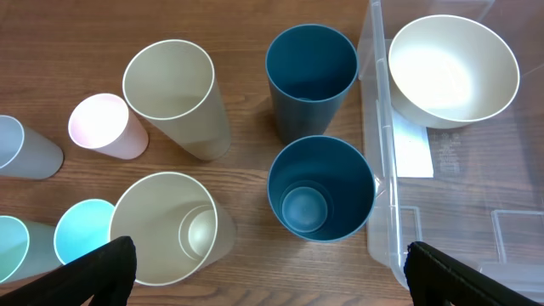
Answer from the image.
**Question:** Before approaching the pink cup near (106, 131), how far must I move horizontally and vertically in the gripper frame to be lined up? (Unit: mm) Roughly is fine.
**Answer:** 222 mm to the left; 61 mm down

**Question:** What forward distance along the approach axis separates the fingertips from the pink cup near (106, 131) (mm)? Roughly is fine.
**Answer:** roughly 269 mm

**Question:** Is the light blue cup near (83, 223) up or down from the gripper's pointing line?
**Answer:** down

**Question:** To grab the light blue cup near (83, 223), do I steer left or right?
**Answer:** left

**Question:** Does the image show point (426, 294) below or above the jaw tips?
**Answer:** below

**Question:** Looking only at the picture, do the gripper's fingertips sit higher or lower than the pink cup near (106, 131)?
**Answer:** lower

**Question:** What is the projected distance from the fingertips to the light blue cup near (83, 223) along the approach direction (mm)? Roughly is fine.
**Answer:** roughly 191 mm

